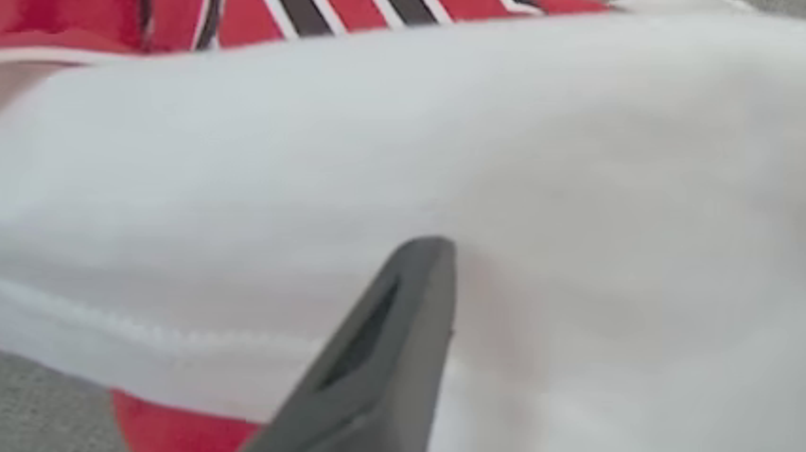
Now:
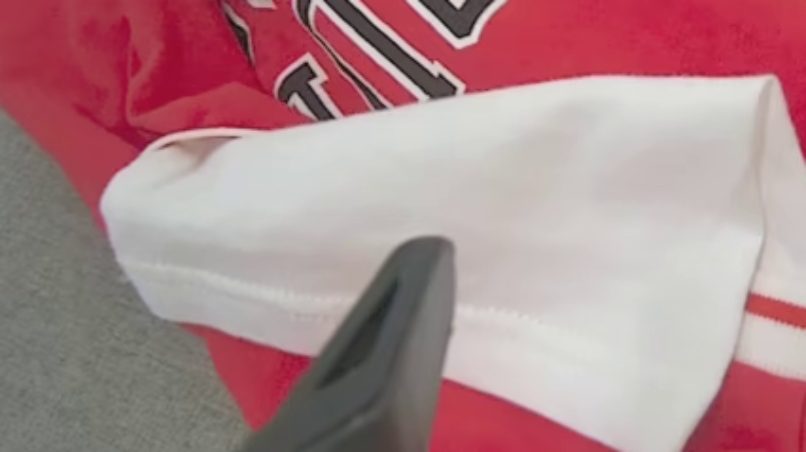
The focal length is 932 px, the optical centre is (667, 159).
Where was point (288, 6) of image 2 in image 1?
moved
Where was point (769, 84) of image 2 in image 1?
moved
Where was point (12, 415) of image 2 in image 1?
out of view
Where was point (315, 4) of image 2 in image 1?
moved
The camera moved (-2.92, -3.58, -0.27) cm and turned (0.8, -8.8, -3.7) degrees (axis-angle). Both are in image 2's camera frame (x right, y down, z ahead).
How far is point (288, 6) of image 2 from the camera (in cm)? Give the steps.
In image 1: it moved, so can't triangulate
Depth ~ 23.4 cm
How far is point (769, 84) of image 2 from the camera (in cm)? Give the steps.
In image 1: it moved, so can't triangulate
Depth ~ 15.1 cm
